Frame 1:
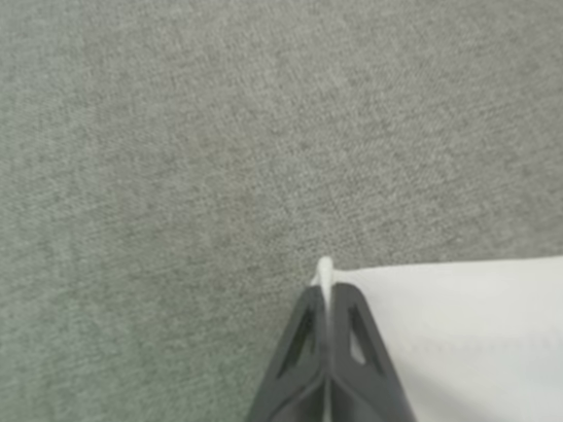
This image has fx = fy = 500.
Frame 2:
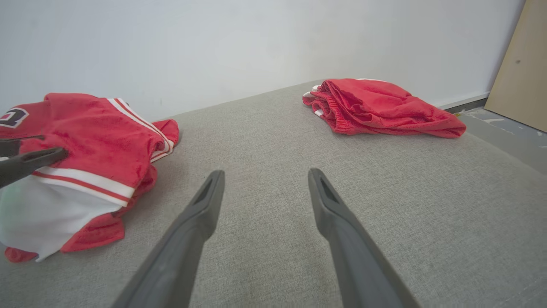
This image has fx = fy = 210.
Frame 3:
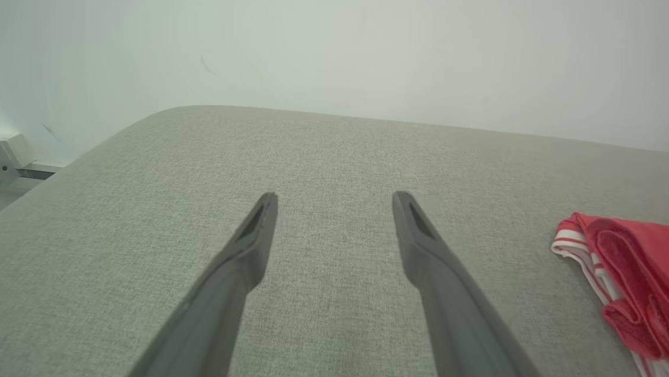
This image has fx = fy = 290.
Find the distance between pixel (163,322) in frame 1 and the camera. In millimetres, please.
90 millimetres
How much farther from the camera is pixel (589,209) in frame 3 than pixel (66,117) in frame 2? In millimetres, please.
73 millimetres
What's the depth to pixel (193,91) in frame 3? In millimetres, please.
626 millimetres
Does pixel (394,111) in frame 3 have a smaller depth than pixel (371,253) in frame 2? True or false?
false
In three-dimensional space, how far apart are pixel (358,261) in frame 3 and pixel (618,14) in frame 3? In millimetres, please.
675 millimetres
